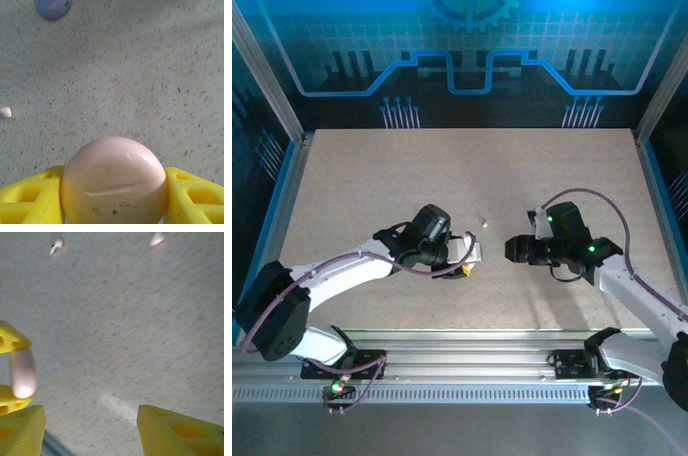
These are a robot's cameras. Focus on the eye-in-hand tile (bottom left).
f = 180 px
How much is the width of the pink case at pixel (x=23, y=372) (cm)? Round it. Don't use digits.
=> Two centimetres
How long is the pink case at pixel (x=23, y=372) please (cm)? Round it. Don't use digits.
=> Four centimetres
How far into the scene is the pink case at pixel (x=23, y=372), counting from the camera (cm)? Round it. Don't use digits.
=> Fifteen centimetres
